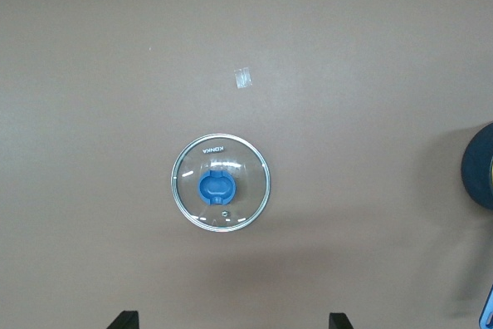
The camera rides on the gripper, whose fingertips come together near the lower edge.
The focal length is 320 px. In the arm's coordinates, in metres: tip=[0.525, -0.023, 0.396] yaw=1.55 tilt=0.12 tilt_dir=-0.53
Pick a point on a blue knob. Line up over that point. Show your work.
Blue knob: at (217, 187)
Spot straight below the gripper: (262, 189)
Error right in the picture ≈ -0.071 m
Error up in the picture ≈ 0.012 m
Picture right, in the arm's axes = (cos(yaw), sin(yaw)) = (cos(1.55), sin(1.55)) = (0.021, 1.000)
Picture up, in the arm's axes = (-sin(yaw), cos(yaw)) = (-1.000, 0.021)
Move = error right × picture right + error up × picture up = -0.071 × (0.021, 1.000) + 0.012 × (-1.000, 0.021) = (-0.013, -0.071) m
Target = tip + move = (0.525, -0.023) + (-0.013, -0.071) = (0.512, -0.094) m
Distance to move = √((-0.013)² + (-0.071)²) = 0.072 m
Lined up before moving (within 0.02 m)? 0.072 ≥ 0.02, so no
